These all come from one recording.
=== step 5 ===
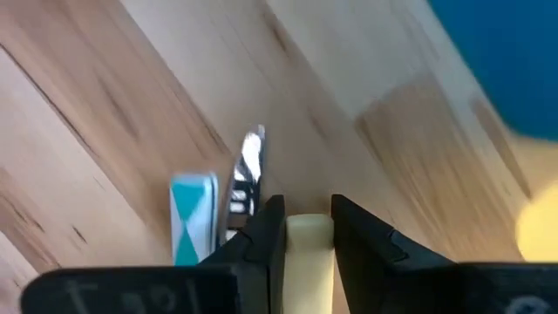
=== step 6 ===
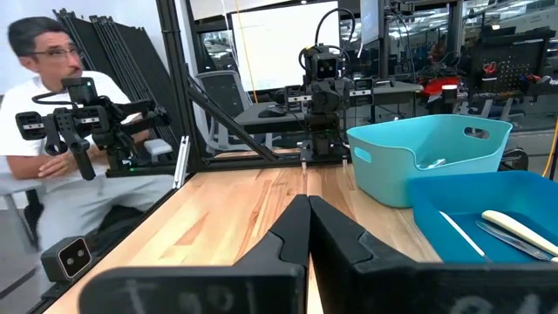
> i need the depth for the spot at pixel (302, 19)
120 in
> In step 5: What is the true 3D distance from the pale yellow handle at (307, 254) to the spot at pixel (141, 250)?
3 in
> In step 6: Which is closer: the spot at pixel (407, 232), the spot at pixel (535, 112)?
the spot at pixel (407, 232)
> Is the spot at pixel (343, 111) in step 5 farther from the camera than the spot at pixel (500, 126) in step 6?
no
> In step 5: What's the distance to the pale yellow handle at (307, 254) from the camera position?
4 in
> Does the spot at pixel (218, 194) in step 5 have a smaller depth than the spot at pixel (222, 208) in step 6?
yes
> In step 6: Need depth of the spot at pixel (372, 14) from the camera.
46 in
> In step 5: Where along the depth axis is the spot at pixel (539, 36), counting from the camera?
4 in
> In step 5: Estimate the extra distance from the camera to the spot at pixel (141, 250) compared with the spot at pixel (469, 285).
3 in
